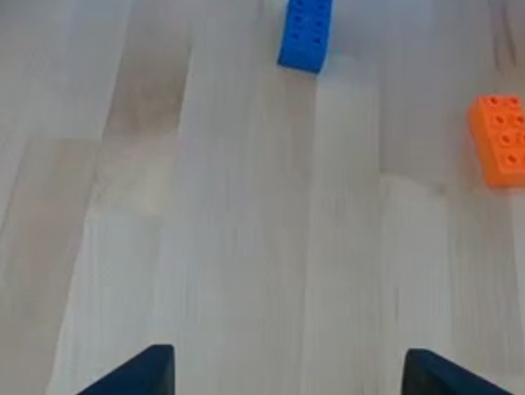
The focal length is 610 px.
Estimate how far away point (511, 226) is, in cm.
41.2
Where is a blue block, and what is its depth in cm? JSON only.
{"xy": [311, 0], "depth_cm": 44.8}
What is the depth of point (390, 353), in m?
0.365
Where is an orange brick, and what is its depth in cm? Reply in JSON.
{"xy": [505, 144], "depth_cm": 41.4}
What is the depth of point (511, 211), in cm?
41.7
